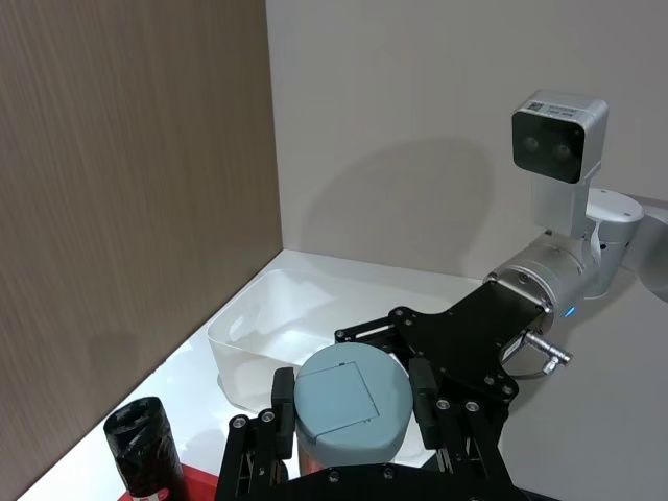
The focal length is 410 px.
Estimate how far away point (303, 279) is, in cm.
65.4
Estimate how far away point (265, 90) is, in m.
0.81
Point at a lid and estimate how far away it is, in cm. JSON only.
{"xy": [353, 397], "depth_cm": 17.1}
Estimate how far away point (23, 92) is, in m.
0.40
